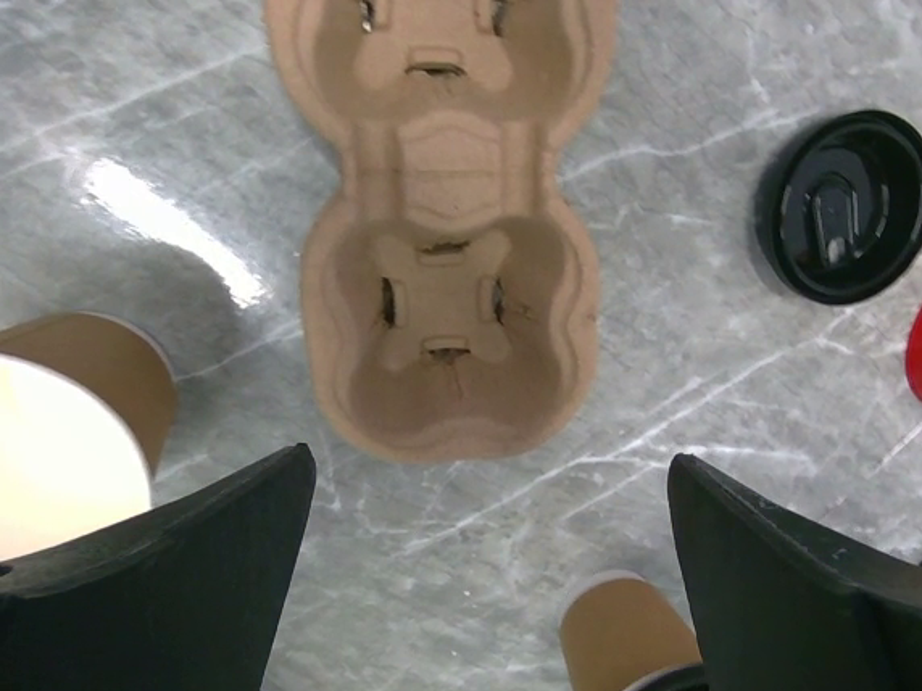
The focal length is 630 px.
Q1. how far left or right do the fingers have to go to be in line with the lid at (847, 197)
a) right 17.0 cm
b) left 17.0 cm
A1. a) right 17.0 cm

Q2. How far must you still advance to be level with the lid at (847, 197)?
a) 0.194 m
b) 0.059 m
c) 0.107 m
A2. a) 0.194 m

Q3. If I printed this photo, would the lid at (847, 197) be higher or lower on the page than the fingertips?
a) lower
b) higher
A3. b) higher

